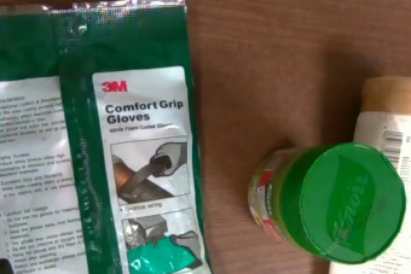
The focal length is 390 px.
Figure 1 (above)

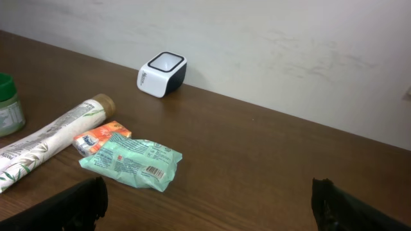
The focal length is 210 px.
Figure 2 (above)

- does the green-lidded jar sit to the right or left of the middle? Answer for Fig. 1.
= right
